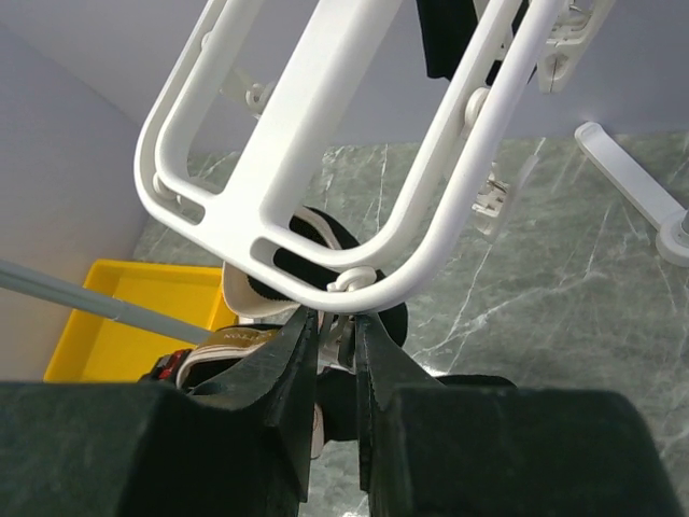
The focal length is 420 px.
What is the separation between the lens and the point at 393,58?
0.55 m

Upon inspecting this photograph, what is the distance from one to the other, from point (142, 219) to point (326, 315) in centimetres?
92.6

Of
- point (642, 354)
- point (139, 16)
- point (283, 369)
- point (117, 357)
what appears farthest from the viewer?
point (117, 357)

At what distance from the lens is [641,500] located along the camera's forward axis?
0.093 feet

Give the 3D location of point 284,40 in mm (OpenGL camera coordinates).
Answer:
(-93, 297, -578)

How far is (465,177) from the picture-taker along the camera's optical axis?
11.1cm

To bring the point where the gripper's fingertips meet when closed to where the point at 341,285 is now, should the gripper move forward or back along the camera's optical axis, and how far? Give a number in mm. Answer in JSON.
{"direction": "back", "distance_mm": 29}

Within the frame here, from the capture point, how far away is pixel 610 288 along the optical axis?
0.48m

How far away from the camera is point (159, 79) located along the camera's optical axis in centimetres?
73.9

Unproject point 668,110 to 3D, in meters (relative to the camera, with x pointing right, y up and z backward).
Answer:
(0.372, 0.172, -0.494)

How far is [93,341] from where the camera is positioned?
0.83 meters

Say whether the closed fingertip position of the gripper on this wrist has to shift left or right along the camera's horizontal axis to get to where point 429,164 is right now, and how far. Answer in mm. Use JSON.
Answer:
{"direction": "right", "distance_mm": 26}

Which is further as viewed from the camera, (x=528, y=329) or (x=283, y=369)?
(x=528, y=329)

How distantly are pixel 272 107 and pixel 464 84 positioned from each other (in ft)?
0.21

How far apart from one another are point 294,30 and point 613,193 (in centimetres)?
45.9

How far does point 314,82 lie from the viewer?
141 mm

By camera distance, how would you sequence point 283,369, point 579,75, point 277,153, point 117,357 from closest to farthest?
point 283,369
point 277,153
point 579,75
point 117,357

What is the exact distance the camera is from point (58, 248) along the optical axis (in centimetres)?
79.4

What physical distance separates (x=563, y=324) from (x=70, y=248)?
0.86m

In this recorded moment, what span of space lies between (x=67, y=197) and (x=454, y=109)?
896mm

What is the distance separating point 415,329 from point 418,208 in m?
0.46

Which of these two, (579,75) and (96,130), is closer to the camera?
(579,75)

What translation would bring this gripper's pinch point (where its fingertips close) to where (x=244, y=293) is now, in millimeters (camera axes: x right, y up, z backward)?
(-53, -1, -79)

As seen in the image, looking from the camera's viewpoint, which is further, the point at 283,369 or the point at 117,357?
the point at 117,357

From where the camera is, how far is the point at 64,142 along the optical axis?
2.592 ft

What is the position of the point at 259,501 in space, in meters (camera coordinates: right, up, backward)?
(-0.014, -0.038, -0.066)

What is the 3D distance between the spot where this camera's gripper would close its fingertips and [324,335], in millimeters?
12
